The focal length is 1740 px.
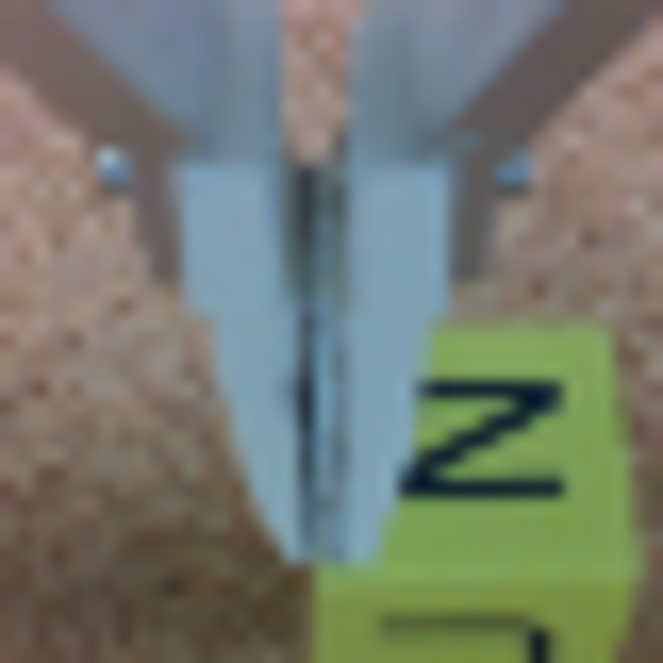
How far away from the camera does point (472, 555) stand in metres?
0.186

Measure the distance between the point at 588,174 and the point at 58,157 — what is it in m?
0.079

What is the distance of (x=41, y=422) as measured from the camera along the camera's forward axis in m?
0.235

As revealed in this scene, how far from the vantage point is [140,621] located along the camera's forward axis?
217mm

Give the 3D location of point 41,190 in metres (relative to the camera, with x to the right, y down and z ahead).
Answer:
(-0.043, -0.021, 0.260)

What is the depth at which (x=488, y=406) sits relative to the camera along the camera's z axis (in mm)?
198

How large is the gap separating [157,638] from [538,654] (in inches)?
1.92

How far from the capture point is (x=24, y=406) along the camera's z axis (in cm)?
23.7

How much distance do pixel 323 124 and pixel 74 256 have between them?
0.044 metres

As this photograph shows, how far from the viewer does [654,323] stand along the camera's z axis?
9.67 inches

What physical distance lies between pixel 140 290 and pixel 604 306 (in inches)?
2.59

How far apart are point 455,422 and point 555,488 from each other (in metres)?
0.014

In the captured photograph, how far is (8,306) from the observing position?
247 mm

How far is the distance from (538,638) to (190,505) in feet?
0.177

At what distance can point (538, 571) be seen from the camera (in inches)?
7.29

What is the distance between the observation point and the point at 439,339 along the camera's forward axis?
0.204m

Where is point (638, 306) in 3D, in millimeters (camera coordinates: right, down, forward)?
(43, -3, 247)

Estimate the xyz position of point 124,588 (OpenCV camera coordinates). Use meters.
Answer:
(-0.026, 0.033, 0.220)
